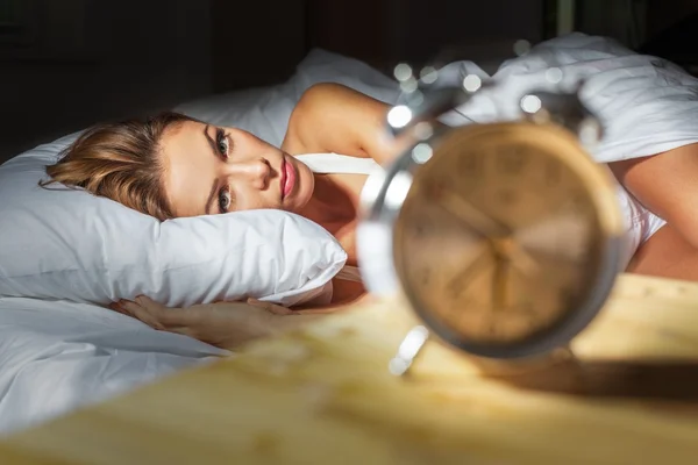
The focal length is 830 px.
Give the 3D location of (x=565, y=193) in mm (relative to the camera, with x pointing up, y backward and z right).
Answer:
(24, -504, 132)

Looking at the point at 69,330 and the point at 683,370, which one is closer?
the point at 683,370

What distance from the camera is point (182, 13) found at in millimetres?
1265

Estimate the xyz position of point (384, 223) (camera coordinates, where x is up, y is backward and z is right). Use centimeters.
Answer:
(1, -49, 2)

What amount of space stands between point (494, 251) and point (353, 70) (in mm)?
1017

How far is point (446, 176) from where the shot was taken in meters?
0.51

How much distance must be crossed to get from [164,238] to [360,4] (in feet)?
2.67

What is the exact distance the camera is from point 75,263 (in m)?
0.86

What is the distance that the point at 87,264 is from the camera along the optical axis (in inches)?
34.0

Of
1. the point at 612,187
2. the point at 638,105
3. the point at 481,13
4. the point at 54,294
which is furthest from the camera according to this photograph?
the point at 481,13

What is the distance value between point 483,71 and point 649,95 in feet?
0.99

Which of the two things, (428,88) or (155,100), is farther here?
(155,100)

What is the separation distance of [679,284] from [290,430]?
452 mm

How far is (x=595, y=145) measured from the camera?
1.68ft

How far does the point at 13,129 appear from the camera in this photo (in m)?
1.12

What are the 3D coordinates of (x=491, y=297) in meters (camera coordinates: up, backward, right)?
(-0.04, -0.51, 0.09)

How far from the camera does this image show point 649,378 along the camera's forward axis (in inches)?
20.4

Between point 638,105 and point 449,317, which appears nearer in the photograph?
point 449,317

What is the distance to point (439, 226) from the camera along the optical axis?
509 mm

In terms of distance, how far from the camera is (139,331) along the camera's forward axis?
0.74 metres

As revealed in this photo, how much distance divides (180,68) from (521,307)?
35.5 inches

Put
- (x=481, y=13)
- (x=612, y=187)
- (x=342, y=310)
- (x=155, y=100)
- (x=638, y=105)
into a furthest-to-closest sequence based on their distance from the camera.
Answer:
(x=481, y=13) > (x=155, y=100) > (x=638, y=105) > (x=342, y=310) > (x=612, y=187)

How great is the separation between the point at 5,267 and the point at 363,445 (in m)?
0.57
